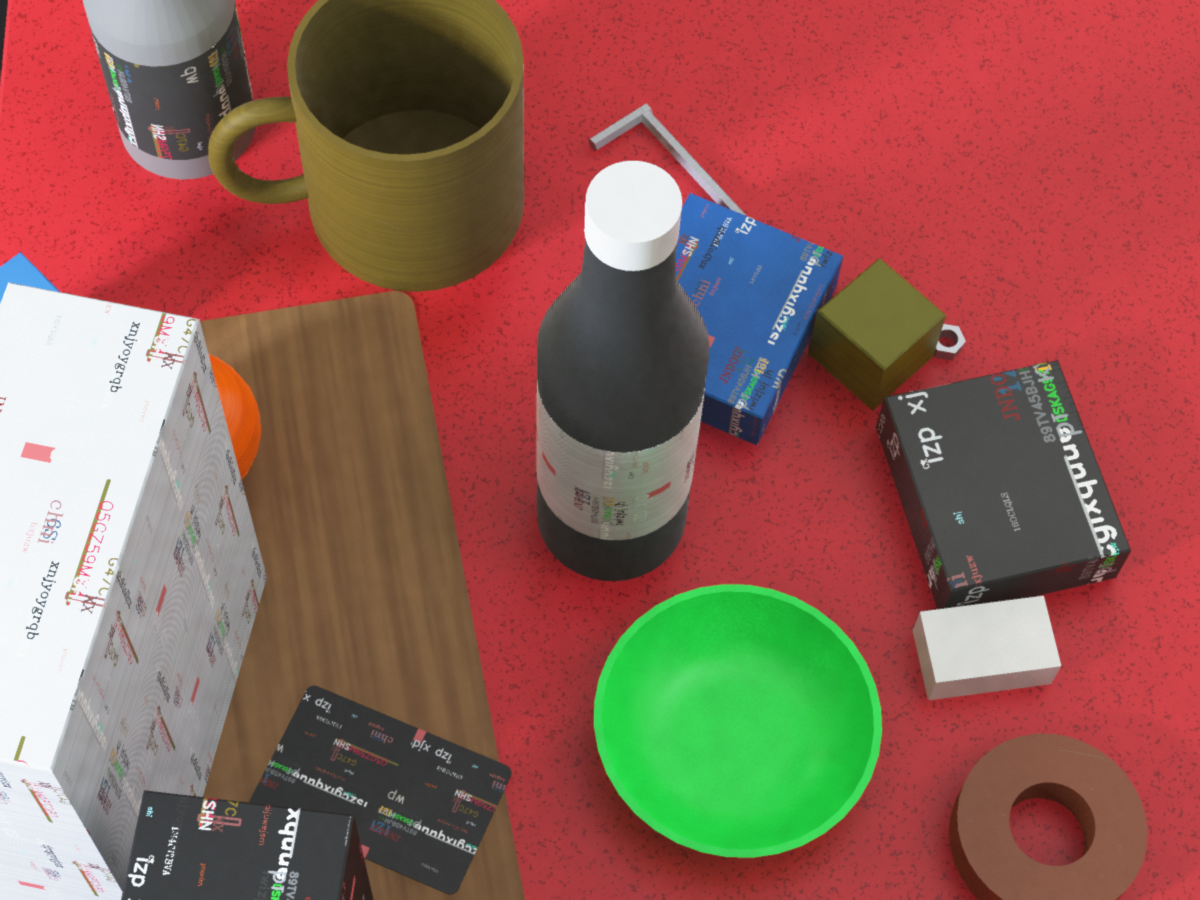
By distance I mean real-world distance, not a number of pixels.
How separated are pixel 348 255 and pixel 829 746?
0.284m

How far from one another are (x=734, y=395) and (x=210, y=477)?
9.28 inches

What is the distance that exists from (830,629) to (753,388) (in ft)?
0.353

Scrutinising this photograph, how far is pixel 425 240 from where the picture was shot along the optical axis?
0.935 meters

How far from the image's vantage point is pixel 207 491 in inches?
30.75

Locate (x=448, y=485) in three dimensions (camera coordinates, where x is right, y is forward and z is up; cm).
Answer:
(-6.1, 93.1, -1.4)

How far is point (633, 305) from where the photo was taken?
29.45 inches

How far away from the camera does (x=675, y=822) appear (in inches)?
33.63

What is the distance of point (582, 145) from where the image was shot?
3.297ft

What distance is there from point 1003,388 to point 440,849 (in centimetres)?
28.8

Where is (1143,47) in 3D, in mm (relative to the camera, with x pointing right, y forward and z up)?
(243, 1036, 180)

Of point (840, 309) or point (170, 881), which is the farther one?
point (840, 309)

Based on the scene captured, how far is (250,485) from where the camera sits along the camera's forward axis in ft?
3.042

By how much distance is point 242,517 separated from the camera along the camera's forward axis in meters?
0.844

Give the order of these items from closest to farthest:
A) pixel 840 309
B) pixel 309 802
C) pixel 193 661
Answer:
pixel 193 661 < pixel 309 802 < pixel 840 309

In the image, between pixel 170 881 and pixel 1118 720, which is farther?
pixel 1118 720

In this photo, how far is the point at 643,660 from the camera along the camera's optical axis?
88.2 centimetres
